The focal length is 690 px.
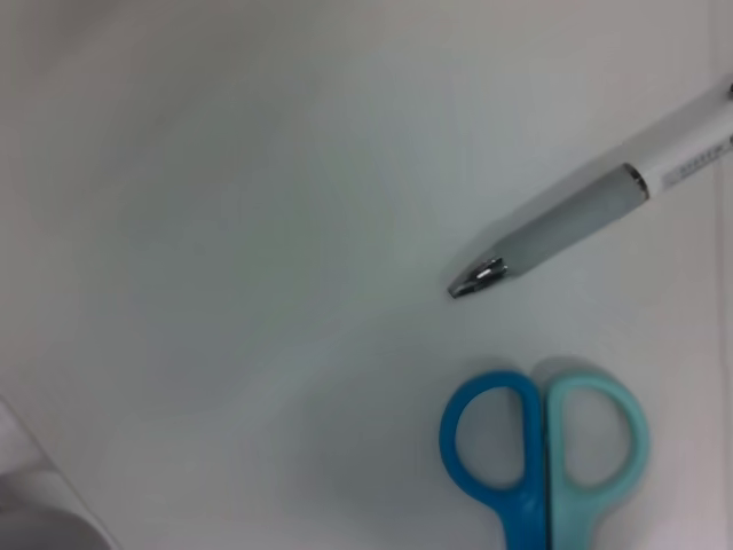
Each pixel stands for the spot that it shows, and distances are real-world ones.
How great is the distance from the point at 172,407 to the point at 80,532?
0.042 m

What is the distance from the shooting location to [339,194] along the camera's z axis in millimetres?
192

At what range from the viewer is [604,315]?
0.605 feet

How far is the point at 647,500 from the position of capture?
0.594 feet

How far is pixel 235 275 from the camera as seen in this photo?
194 mm

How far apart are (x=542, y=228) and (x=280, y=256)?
7.1cm

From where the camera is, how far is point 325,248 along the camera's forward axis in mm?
192

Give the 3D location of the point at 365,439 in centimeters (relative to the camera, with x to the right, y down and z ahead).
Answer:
(-0.2, 4.4, 18.8)

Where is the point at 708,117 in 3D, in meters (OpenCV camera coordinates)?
(0.086, -0.041, 0.180)

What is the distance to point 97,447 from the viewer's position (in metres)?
0.194

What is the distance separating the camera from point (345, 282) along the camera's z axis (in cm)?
19.1

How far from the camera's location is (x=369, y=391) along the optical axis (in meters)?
0.189

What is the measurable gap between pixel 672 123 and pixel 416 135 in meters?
0.068

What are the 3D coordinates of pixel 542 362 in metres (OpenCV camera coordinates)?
(0.045, 0.023, 0.185)

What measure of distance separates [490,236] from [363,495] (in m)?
0.078

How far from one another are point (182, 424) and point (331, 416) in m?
0.041

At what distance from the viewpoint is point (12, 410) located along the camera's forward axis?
0.645 ft

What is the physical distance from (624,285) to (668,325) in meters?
0.015
